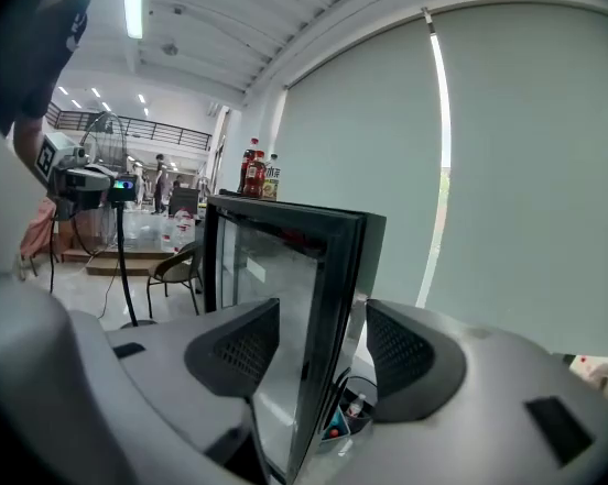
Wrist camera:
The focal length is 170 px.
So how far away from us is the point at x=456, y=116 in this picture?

451 millimeters

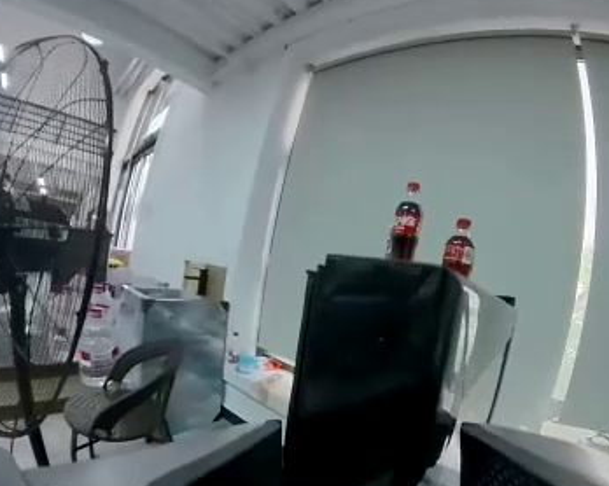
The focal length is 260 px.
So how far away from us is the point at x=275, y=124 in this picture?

1833 millimeters

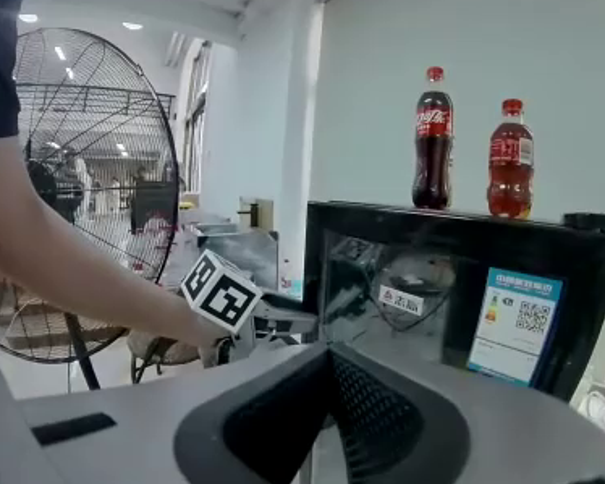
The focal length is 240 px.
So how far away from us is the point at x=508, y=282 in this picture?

174 millimeters

